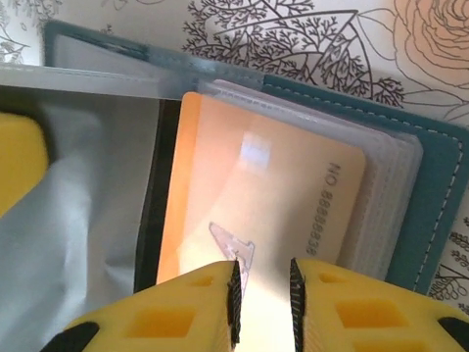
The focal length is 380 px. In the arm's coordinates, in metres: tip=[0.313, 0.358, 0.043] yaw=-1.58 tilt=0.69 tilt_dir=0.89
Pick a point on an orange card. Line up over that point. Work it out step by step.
Orange card: at (268, 180)
Where the gripper would land: (281, 266)
Offset right in the picture ≈ -0.002 m
Offset up in the picture ≈ 0.022 m
Picture right, in the arm's axes = (cos(yaw), sin(yaw)) = (cos(-1.58), sin(-1.58)) = (-0.009, -1.000)
Picture up, in the arm's axes = (-sin(yaw), cos(yaw)) = (1.000, -0.009)
Move = offset right × picture right + offset up × picture up = -0.002 × (-0.009, -1.000) + 0.022 × (1.000, -0.009) = (0.022, 0.002) m
Goal = tip + move = (0.313, 0.358) + (0.022, 0.002) = (0.335, 0.360) m
Distance to move = √(0.022² + 0.002²) = 0.022 m
Lined up already (within 0.02 m)? 0.022 ≥ 0.02, so no
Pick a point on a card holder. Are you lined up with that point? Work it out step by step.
Card holder: at (435, 190)
Where the gripper would land: (281, 266)
Offset right in the picture ≈ 0.035 m
Offset up in the picture ≈ 0.019 m
Picture right, in the arm's axes = (cos(yaw), sin(yaw)) = (cos(-1.58), sin(-1.58)) = (-0.009, -1.000)
Picture up, in the arm's axes = (-sin(yaw), cos(yaw)) = (1.000, -0.009)
Move = offset right × picture right + offset up × picture up = 0.035 × (-0.009, -1.000) + 0.019 × (1.000, -0.009) = (0.019, -0.035) m
Goal = tip + move = (0.313, 0.358) + (0.019, -0.035) = (0.332, 0.323) m
Distance to move = √(0.019² + (-0.035)²) = 0.040 m
Lined up (within 0.02 m)? 0.040 ≥ 0.02, so no
